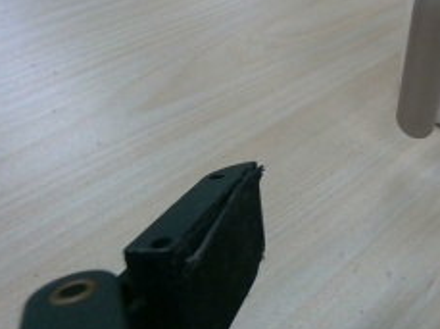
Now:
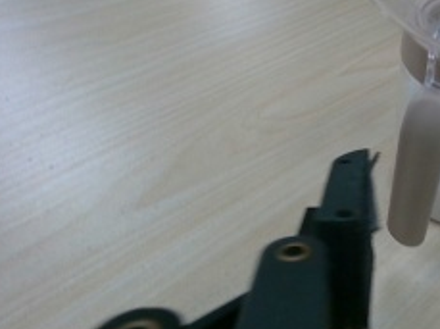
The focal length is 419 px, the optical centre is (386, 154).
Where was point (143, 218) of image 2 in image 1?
[150, 118]
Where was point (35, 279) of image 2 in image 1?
[46, 169]
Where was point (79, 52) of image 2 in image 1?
out of view
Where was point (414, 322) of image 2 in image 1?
[422, 212]
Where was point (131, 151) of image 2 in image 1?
[136, 60]
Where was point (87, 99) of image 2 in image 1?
[88, 13]
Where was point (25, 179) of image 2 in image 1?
[30, 83]
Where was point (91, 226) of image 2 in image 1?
[99, 124]
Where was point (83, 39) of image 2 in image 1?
out of view
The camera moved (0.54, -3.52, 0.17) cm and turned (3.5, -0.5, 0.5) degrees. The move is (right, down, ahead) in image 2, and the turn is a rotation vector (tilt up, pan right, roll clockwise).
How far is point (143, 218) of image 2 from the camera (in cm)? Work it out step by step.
Match in image 1: (150, 118)
Lens distortion: small
Without the rotation = (150, 118) rotated by (-3.5, 0.5, -0.5) degrees = (155, 146)
Disparity in y = 146 - 218 = -72 px
Pixels from centre = 146 - 154 = -8 px
Depth = (focal length * move down - pixels from centre * move ahead) / disparity = (419 * (-3.52) - (-8) * 0.17) / (-72) = (-1474.88 - (-1.36)) / (-72) = -1473.52 / (-72) = 20.5 cm
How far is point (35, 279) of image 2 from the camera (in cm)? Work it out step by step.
Match in image 1: (46, 169)
Lens distortion: small
Without the rotation = (46, 169) rotated by (-3.5, 0.5, -0.5) degrees = (51, 197)
Disparity in y = 197 - 279 = -82 px
Pixels from centre = 197 - 154 = 43 px
Depth = (focal length * move down - pixels from centre * move ahead) / disparity = (419 * (-3.52) - 43 * 0.17) / (-82) = (-1474.88 - 7.31) / (-82) = -1482.19 / (-82) = 18.1 cm
